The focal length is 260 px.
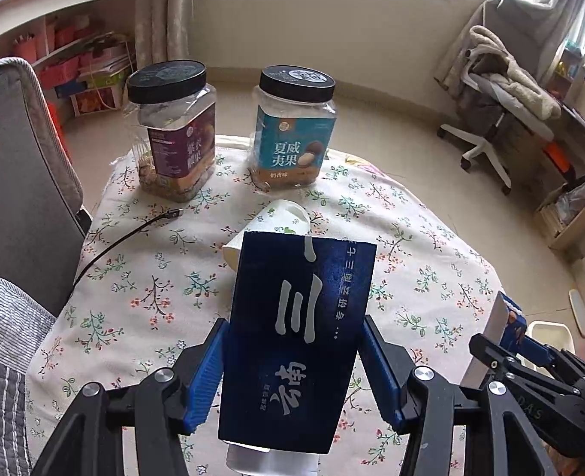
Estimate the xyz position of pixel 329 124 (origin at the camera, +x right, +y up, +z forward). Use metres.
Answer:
(0.046, 0.144, 0.311)

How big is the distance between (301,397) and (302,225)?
198 millimetres

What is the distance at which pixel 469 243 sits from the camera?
80.3cm

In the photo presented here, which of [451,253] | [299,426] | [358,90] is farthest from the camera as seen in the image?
[358,90]

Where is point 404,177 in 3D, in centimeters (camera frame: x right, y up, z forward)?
(44.4, 24.7, 96.9)

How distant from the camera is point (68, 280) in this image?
10.82 inches

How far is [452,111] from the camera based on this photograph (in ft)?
4.62

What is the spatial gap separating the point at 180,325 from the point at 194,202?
0.17m

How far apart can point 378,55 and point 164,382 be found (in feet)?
5.43

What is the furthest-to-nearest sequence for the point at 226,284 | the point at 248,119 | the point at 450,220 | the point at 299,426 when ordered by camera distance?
the point at 248,119, the point at 450,220, the point at 226,284, the point at 299,426

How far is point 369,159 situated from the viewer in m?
1.00

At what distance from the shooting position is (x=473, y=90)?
1139 millimetres

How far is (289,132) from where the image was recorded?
30.1cm

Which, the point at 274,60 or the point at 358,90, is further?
the point at 358,90

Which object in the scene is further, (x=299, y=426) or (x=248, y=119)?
(x=248, y=119)

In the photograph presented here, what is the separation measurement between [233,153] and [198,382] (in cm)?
39.0

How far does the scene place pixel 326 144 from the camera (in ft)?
1.11

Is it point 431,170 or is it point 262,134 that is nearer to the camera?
point 262,134

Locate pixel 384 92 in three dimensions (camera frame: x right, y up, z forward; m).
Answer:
(0.558, 0.902, 1.375)

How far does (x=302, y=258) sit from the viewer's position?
0.365ft

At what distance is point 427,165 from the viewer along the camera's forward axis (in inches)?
42.53

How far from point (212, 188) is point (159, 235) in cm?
10.2

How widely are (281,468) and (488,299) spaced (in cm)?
38.2
